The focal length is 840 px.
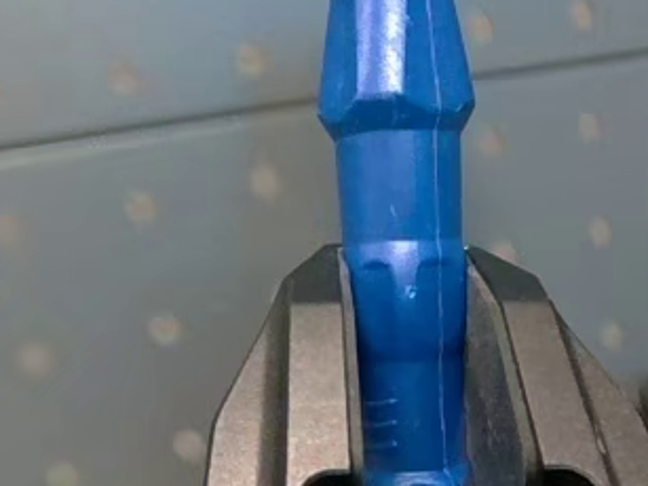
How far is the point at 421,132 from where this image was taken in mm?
116

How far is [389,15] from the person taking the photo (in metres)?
0.12

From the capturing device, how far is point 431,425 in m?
0.12

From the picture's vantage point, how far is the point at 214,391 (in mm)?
171

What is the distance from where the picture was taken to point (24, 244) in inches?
6.30

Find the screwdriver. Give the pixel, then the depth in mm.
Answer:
[397, 273], 115 mm

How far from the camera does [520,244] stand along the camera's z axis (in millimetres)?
183
